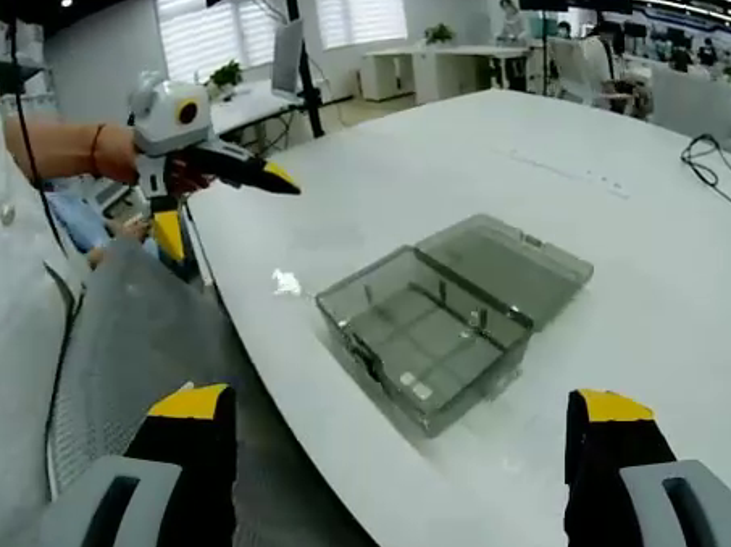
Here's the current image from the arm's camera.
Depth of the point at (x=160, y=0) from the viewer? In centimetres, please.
301.5 centimetres.
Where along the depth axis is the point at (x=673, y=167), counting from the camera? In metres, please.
0.483 metres.
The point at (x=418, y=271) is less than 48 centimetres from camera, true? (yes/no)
Yes
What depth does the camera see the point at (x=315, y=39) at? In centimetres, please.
It's roughly 425.1 centimetres from the lens.
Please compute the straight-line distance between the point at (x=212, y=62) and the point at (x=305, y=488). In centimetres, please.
They're about 527.2 centimetres apart.
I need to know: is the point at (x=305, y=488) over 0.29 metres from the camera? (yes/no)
No
